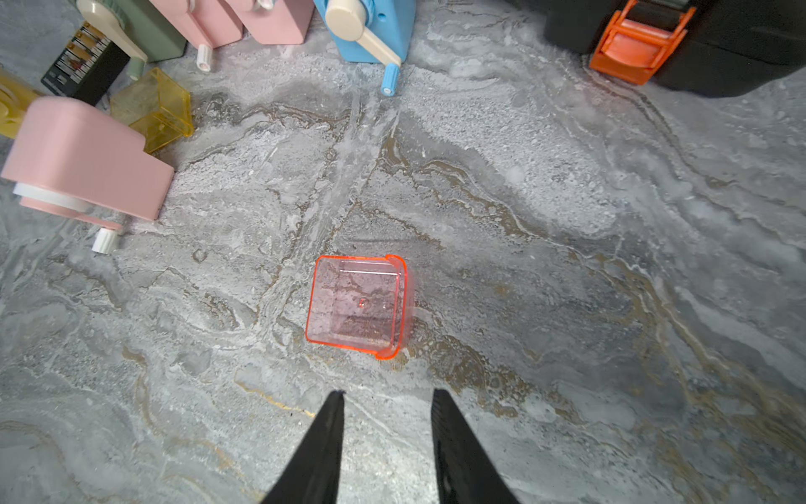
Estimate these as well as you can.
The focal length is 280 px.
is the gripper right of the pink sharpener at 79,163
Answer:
Yes
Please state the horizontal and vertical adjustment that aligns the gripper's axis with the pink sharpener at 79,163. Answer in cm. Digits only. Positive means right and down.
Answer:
[-21.9, -4.8]
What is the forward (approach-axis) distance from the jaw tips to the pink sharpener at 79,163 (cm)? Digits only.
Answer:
13.5
